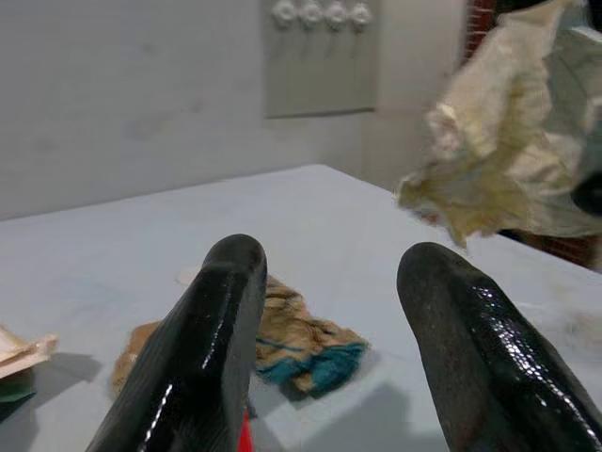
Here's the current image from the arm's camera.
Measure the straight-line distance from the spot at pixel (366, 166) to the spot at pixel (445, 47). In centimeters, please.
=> approx. 36.4cm
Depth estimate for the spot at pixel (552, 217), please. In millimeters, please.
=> approx. 182mm
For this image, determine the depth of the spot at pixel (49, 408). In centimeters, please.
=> approx. 25.9cm
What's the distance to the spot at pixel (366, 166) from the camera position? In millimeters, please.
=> approx. 962mm
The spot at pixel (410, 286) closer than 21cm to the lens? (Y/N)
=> Y
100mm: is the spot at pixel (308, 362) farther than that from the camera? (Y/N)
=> Y
